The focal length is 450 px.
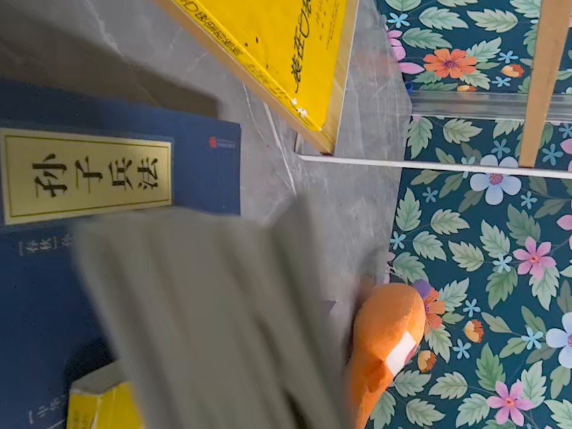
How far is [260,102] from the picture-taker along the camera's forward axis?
0.369m

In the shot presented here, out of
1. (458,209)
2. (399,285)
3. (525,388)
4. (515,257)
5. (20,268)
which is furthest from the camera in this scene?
(458,209)

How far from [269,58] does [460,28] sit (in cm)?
48.9

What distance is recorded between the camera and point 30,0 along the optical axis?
0.212 meters

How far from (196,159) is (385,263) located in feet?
1.809

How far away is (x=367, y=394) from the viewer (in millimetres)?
559

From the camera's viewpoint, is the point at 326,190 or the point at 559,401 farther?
the point at 559,401

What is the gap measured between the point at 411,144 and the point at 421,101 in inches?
2.99

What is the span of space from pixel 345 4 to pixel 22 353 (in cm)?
31.3

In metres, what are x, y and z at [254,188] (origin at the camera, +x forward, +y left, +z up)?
(0.374, 0.023, 0.017)

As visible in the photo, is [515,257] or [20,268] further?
[515,257]

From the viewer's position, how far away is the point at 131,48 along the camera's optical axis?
0.259 m

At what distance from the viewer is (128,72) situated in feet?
0.844

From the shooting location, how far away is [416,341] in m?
0.597

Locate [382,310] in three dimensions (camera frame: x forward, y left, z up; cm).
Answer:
(60.1, -13.6, -12.7)

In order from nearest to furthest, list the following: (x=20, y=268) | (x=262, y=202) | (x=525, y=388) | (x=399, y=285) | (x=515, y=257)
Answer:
1. (x=20, y=268)
2. (x=262, y=202)
3. (x=399, y=285)
4. (x=525, y=388)
5. (x=515, y=257)

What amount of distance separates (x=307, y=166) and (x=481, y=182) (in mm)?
488

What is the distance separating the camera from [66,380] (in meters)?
0.192

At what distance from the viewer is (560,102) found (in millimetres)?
738

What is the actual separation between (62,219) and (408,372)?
0.731 meters

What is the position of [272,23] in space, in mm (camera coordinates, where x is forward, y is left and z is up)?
(281, 5, 103)

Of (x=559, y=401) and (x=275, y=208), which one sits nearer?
(x=275, y=208)

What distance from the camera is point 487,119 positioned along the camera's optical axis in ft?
2.683
